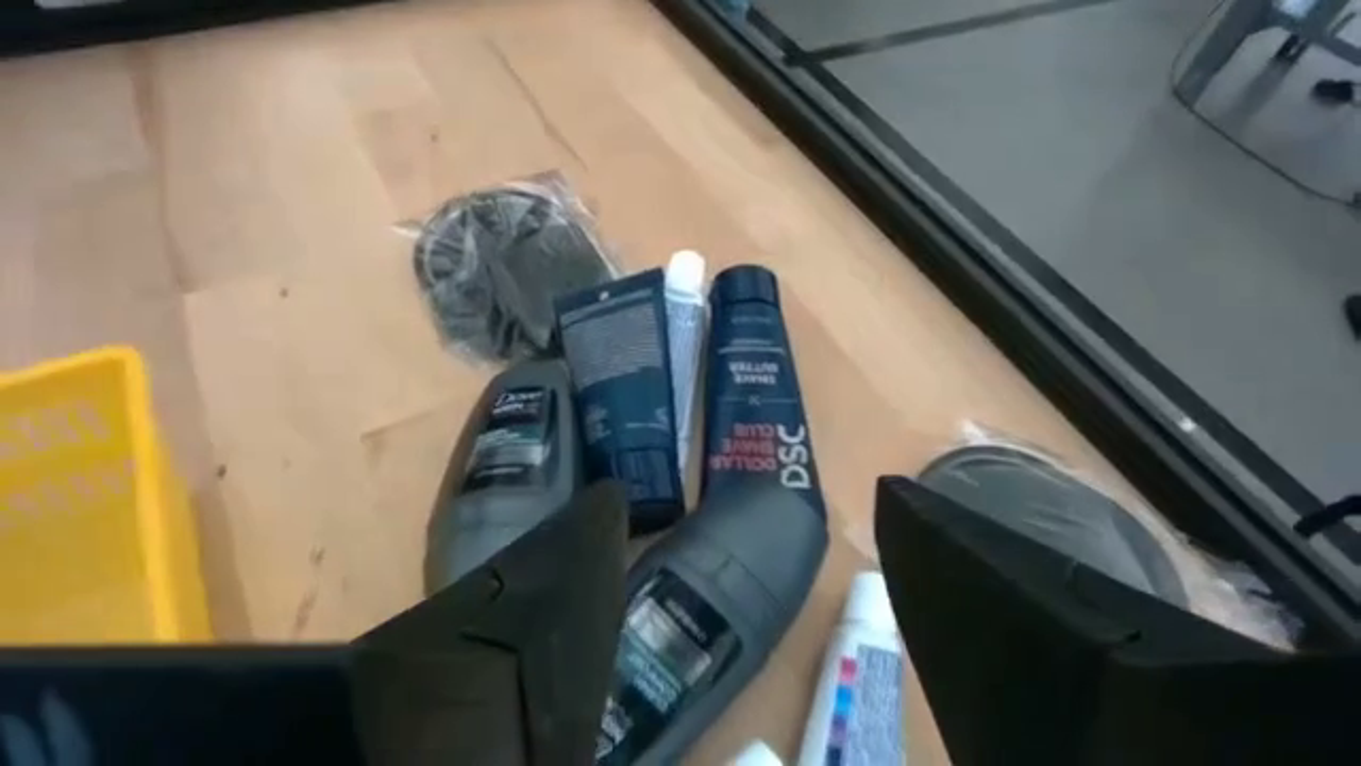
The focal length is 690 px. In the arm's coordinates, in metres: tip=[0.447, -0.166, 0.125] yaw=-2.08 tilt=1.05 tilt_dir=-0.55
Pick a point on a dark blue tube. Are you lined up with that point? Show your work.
Dark blue tube: at (611, 315)
Where the gripper would land if lowered vertically: (698, 677)
Gap right in the picture ~ -0.031 m
Gap up in the picture ~ 0.133 m
Picture right, in the arm's axes = (cos(yaw), sin(yaw)) = (cos(-2.08), sin(-2.08)) = (-0.487, -0.873)
Picture up, in the arm's axes = (-sin(yaw), cos(yaw)) = (0.873, -0.487)
Move = gap right * picture right + gap up * picture up = -0.031 * (-0.487, -0.873) + 0.133 * (0.873, -0.487) = (0.131, -0.038) m
New position = tip + move = (0.447, -0.166) + (0.131, -0.038) = (0.578, -0.204) m
Distance to move = sqrt(0.131**2 + (-0.038)**2) = 0.136 m
Lined up (within 0.02 m)? 0.136 >= 0.02, so no
